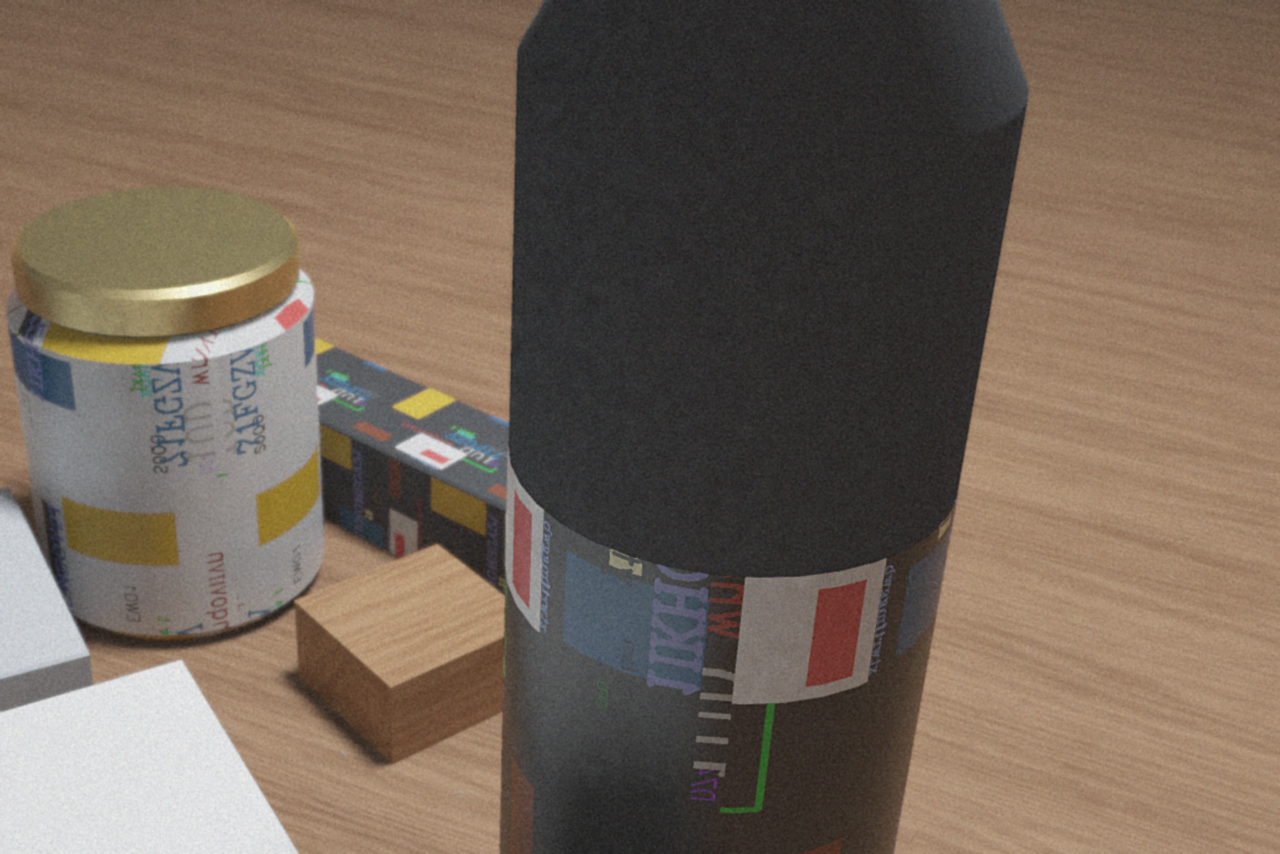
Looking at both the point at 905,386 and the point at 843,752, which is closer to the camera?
the point at 905,386

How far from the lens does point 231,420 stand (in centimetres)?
47.5

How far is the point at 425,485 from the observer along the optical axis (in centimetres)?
53.2

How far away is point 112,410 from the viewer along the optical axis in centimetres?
46.3

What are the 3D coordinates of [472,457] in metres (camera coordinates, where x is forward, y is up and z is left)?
(0.539, -0.010, 0.055)

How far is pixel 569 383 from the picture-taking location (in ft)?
0.918

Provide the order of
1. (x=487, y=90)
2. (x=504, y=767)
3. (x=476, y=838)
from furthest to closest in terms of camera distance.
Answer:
(x=487, y=90)
(x=476, y=838)
(x=504, y=767)

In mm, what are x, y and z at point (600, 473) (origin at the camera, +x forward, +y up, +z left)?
(282, -8, 7)

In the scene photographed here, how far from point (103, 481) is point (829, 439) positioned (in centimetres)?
27.8

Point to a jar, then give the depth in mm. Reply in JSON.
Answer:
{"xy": [169, 408], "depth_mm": 464}

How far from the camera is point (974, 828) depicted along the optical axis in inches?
17.96

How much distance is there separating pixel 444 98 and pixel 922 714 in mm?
599

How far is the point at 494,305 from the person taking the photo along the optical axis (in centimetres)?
73.5

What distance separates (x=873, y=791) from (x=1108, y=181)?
2.210 ft

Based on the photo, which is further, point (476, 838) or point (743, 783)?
point (476, 838)

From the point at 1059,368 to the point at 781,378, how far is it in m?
0.476

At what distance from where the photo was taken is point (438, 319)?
0.719 metres

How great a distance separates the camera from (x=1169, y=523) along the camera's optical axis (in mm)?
605
